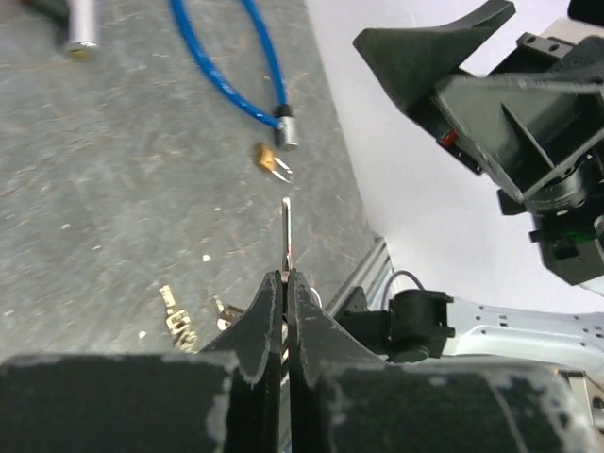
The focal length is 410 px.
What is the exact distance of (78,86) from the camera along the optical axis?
29.4 cm

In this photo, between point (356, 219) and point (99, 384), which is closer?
point (99, 384)

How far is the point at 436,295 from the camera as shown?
53.1 cm

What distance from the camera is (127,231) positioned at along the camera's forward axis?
1.012 feet

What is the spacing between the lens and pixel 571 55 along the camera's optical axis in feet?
0.81

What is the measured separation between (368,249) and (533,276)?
0.31 metres

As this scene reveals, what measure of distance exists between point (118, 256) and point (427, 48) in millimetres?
263

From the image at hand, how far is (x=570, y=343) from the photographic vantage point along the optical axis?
1.565 ft

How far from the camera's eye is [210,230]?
1.288 feet

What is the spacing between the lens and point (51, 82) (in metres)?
0.28

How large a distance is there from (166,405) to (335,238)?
24.39 inches

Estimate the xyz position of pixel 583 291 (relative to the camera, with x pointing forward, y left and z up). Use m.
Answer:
(0.743, -0.508, -0.117)

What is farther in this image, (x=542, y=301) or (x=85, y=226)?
(x=542, y=301)

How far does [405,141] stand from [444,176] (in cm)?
10.0

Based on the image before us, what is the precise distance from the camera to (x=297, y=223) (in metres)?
0.55

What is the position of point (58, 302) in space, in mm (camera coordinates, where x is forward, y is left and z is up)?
(253, 155, -48)

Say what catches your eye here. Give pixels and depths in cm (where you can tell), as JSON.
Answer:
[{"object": "key", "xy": [286, 230]}, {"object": "blue cable", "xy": [215, 70]}, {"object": "table", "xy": [26, 189], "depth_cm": 24.9}]

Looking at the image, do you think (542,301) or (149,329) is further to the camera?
(542,301)
